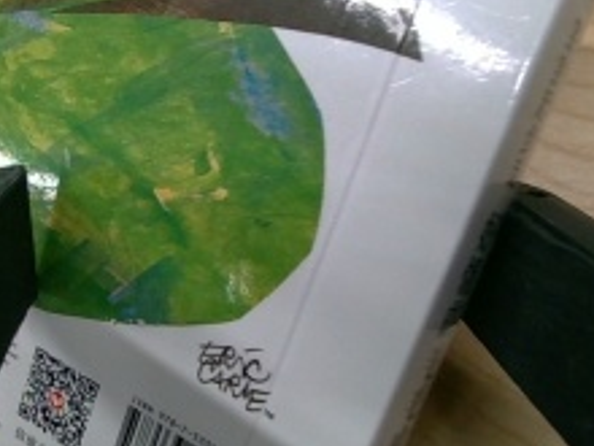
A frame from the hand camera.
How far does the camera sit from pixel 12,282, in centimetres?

Depth: 7.5 cm.

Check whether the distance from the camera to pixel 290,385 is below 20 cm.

Yes.

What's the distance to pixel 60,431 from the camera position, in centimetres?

That's 8.7 cm.

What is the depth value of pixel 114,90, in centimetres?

Roughly 8.1 cm from the viewpoint.

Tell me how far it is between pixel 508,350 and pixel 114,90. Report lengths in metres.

Looks like 0.064 m.

